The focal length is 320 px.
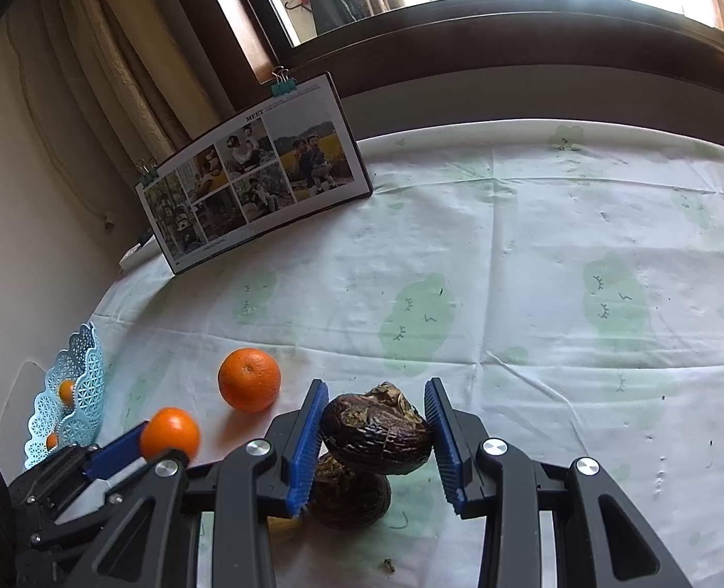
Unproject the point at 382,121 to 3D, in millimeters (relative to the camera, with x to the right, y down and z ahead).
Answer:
(41, -375, 611)

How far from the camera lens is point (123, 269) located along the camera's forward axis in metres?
0.54

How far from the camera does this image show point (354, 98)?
59.9 centimetres

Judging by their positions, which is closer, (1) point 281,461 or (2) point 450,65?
(1) point 281,461

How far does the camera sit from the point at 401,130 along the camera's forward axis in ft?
1.99

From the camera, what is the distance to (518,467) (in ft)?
0.21

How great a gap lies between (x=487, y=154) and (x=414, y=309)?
0.707 ft

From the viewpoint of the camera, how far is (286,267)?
0.927 feet

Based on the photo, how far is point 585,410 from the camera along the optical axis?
11.2 centimetres

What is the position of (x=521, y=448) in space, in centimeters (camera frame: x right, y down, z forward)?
(7.0, 6.8, 11.4)

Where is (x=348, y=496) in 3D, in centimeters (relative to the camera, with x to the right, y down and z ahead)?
(-0.6, 8.3, 11.1)

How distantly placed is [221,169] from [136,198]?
74.6cm

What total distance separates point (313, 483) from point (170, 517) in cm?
7.9

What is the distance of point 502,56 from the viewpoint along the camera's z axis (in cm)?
43.1

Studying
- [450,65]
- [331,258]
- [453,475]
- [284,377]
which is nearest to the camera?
[453,475]

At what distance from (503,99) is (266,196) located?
486mm

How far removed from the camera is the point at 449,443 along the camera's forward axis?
0.08m

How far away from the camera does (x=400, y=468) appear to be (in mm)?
92

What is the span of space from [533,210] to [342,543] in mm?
252

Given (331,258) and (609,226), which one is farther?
(331,258)

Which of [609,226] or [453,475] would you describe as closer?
[453,475]

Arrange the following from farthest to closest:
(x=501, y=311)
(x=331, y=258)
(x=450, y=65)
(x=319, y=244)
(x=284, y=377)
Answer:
(x=450, y=65)
(x=319, y=244)
(x=331, y=258)
(x=284, y=377)
(x=501, y=311)

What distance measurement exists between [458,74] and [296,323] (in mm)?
571
